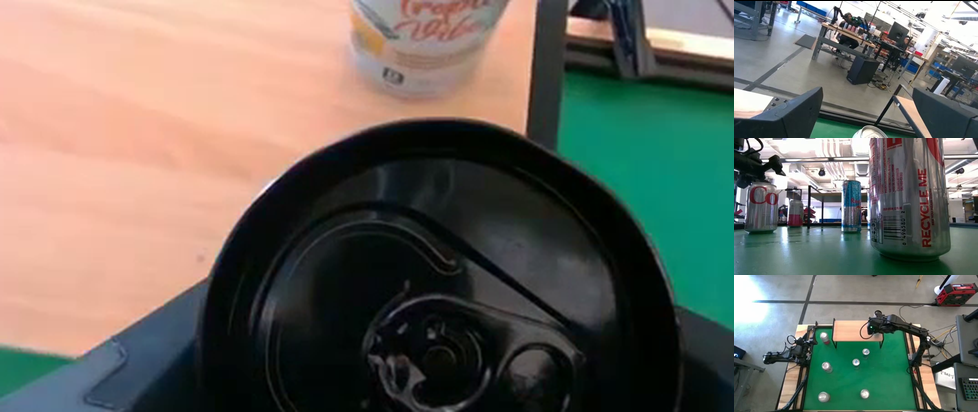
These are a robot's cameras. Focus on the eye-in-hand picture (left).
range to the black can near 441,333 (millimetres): 78
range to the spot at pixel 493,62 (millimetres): 247
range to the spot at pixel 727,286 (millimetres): 387
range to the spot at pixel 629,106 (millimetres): 411
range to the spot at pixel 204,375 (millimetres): 75
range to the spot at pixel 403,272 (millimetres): 81
